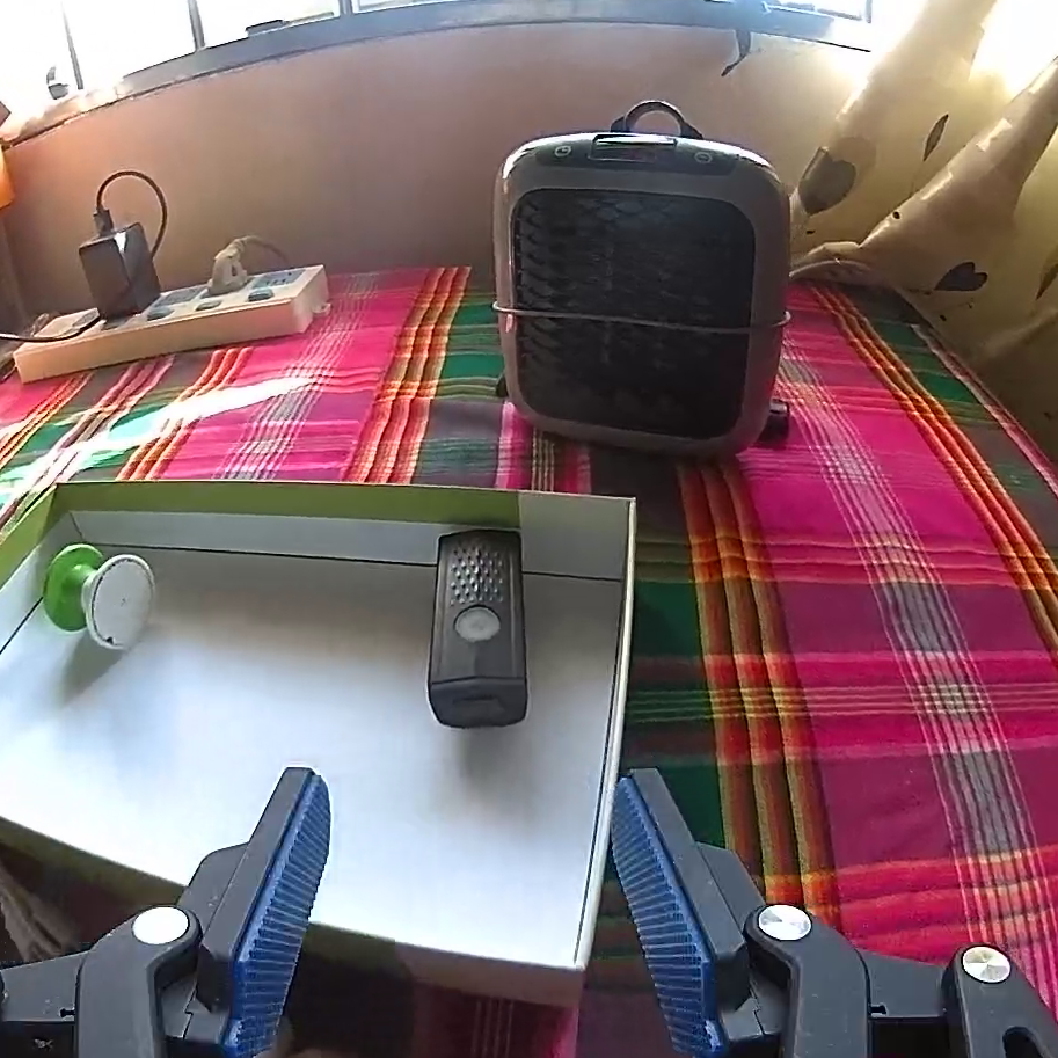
**Compared with the right side of the image, does the left side show more or less of the box located at <285, 648>?**
more

**Would the centre of the photo get closer to the box located at <285, 648> if the box located at <285, 648> were nudged slightly rightward?**
yes

